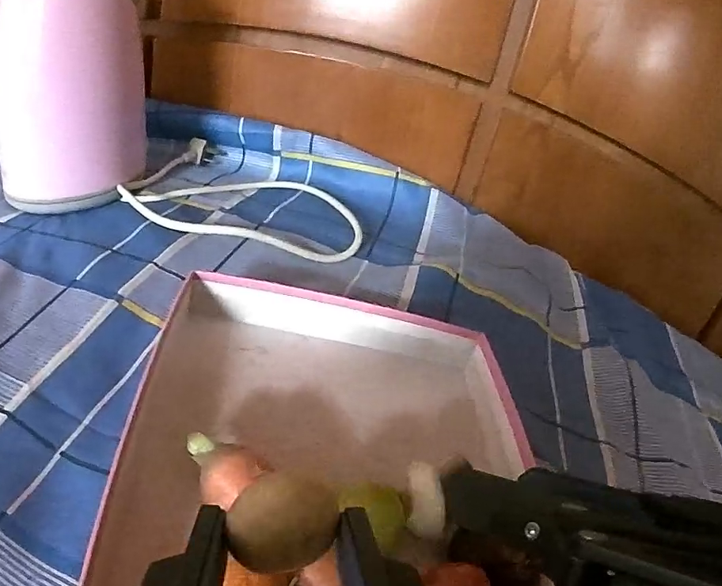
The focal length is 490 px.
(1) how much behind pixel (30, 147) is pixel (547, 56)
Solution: 11.2 cm
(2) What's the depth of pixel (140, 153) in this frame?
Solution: 40.9 cm
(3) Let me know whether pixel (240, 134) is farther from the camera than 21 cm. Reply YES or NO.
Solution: YES
